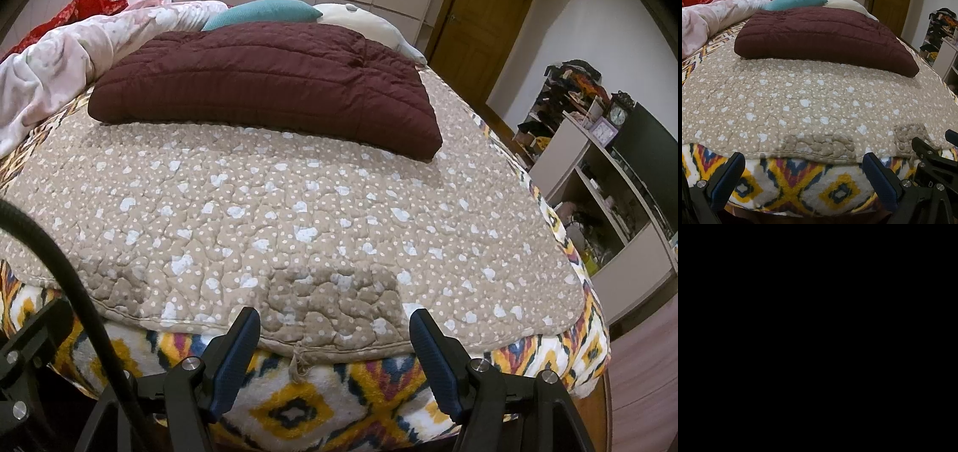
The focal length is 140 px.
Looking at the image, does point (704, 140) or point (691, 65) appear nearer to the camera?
point (704, 140)

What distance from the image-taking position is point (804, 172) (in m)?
0.154

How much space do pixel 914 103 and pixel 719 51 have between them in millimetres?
583

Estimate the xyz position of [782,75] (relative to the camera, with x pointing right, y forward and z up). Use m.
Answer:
(-0.076, 0.276, 0.076)

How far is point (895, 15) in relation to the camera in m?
2.152

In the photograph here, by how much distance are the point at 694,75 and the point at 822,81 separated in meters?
0.339

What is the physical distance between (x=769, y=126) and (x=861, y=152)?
13.0 cm

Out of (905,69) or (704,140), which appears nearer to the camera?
(704,140)

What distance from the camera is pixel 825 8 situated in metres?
0.384

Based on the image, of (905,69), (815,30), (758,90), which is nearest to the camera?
(758,90)

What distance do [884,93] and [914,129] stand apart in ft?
0.322

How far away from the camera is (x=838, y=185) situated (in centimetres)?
15.4

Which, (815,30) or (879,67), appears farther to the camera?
(879,67)

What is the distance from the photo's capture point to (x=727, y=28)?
1.948 ft

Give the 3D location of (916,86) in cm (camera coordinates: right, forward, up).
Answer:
(27.4, 32.2, 7.2)

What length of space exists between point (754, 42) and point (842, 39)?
20.4 centimetres

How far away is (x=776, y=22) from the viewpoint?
31.0 centimetres

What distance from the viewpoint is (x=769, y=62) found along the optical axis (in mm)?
302

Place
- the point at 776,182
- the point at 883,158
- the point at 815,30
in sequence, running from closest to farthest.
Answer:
the point at 776,182 < the point at 883,158 < the point at 815,30

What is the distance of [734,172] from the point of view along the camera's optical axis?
8.1 centimetres

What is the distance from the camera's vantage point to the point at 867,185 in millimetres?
158

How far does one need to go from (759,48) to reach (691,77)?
208mm

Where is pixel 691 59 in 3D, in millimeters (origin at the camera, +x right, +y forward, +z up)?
(-462, 322, 200)
